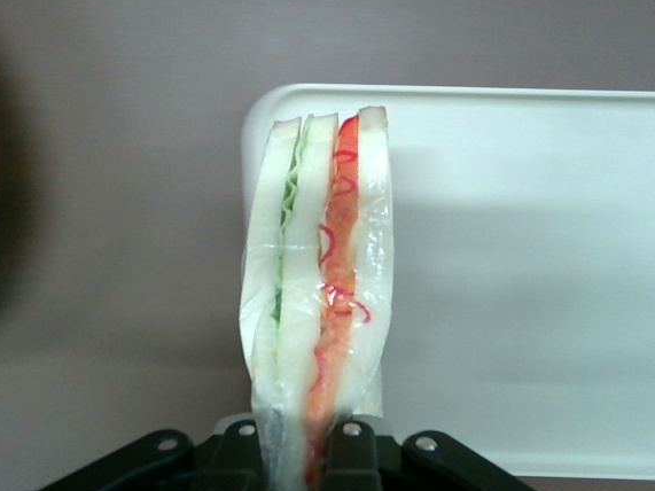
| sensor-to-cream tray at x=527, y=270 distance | 28.1 cm |
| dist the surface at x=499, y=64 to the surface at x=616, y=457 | 29.0 cm |
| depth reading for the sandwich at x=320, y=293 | 13.4 cm |
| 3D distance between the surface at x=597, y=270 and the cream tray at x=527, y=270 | 4.5 cm |
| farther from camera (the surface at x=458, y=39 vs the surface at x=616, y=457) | the surface at x=616, y=457 |
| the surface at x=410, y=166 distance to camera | 26.9 cm |
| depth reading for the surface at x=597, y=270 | 27.8 cm |
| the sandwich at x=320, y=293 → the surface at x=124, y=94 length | 21.1 cm |
